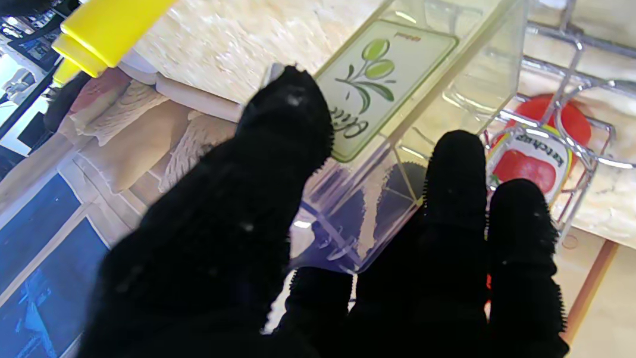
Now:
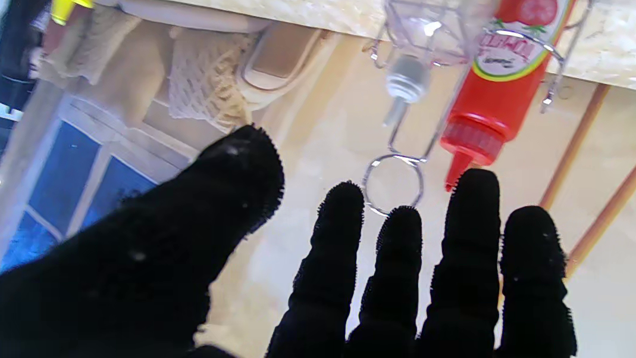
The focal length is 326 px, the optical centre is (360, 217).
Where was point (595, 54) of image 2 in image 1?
[604, 210]
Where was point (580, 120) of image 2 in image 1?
[588, 275]
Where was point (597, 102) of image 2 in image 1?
[605, 259]
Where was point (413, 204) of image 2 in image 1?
hidden
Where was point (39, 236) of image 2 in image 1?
out of view
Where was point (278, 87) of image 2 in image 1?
hidden
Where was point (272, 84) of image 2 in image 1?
hidden
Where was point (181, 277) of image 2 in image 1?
on the gripper
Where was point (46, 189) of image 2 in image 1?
[8, 236]
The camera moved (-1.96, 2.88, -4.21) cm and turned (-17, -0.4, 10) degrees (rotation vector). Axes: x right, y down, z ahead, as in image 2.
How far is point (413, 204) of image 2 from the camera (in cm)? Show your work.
Match in image 1: hidden, so can't triangulate
Depth by eye: about 38.5 cm
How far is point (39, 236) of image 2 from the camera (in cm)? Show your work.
Match in image 1: out of view, so can't triangulate
Depth by eye: about 61.0 cm
